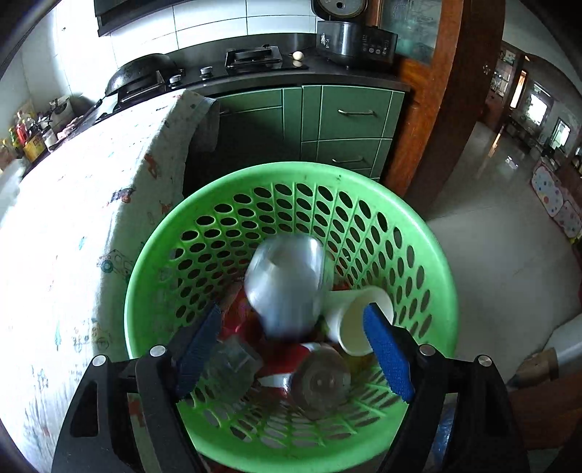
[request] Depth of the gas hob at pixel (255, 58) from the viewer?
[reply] 58.4 cm
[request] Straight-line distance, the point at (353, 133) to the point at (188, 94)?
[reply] 55.8 cm
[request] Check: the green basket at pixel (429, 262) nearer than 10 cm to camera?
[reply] nope
